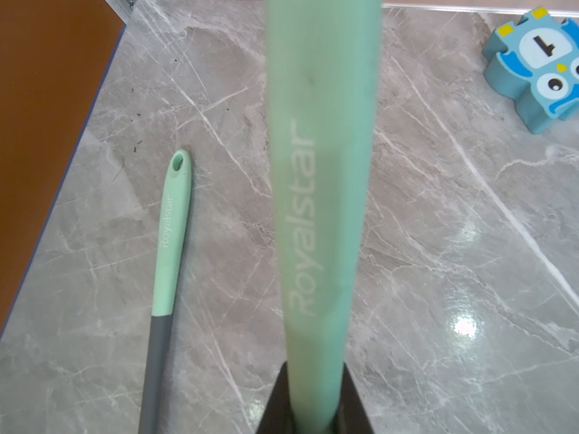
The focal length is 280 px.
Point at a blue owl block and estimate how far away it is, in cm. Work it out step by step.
Location: (543, 69)
Endpoints: (508, 22), (578, 111)
Apparent span = √((578 − 508)² + (111 − 22)²) = 113 px
Physical span ≈ 7.0 cm
Distance = focal length × physical span ÷ apparent span = 280 × 7.0 ÷ 113 = 17.3 cm
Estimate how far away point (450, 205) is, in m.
0.18
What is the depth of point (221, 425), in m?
0.17
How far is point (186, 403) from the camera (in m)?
0.17
